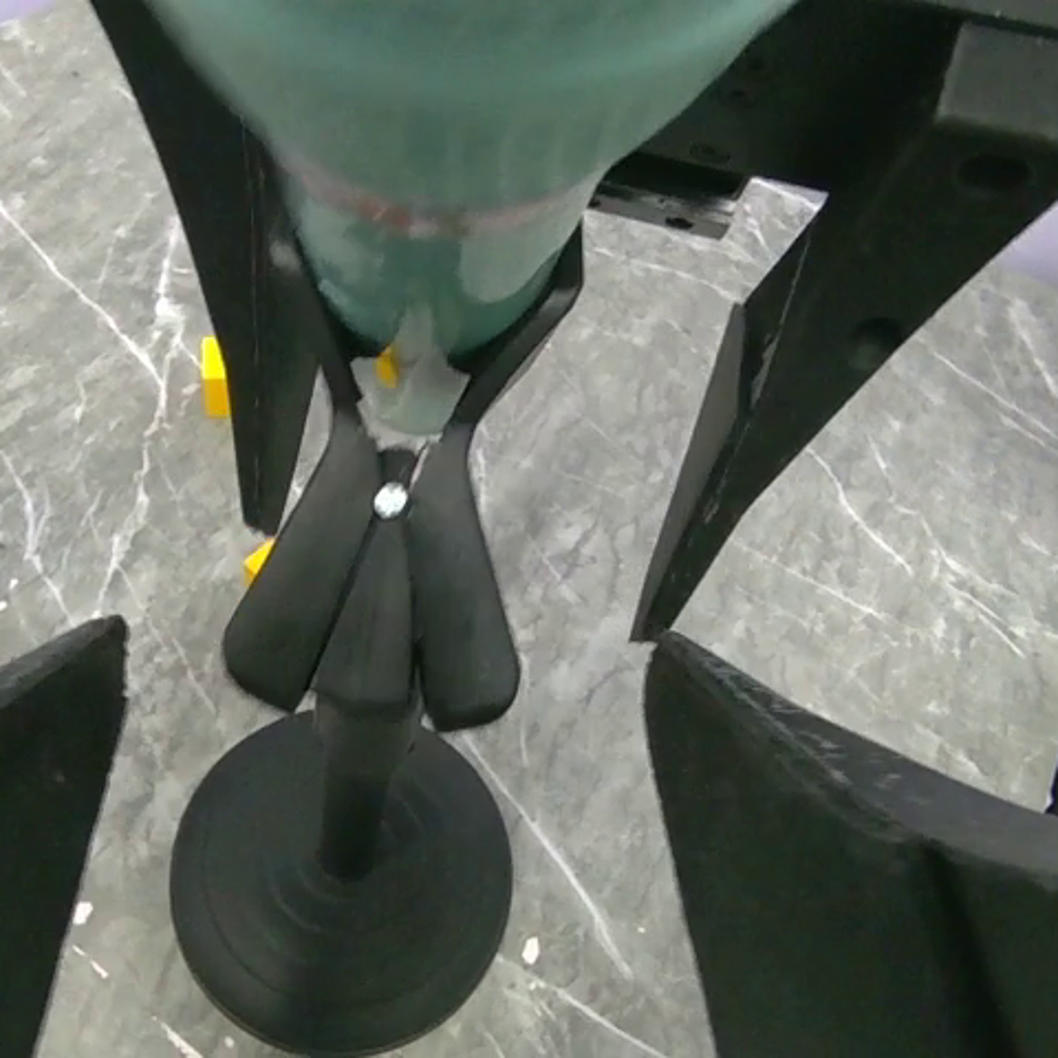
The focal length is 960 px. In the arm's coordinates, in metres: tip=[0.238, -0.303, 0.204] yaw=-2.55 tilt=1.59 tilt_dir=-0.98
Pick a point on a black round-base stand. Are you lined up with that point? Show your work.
Black round-base stand: pixel (338, 959)
Going straight down, the gripper lands at: (384, 646)
Error right in the picture ≈ 0.000 m
Error up in the picture ≈ 0.002 m
Picture right, in the arm's axes = (cos(yaw), sin(yaw)) = (cos(-2.55), sin(-2.55)) = (-0.830, -0.558)
Picture up, in the arm's axes = (-sin(yaw), cos(yaw)) = (0.558, -0.830)
Move = error right × picture right + error up × picture up = 0.000 × (-0.830, -0.558) + 0.002 × (0.558, -0.830) = (0.001, -0.002) m
New position = tip + move = (0.238, -0.303) + (0.001, -0.002) = (0.239, -0.305) m
Length of the move = √(0.001² + (-0.002)²) = 0.002 m
Lined up (within 0.02 m)? 0.002 < 0.02, so yes
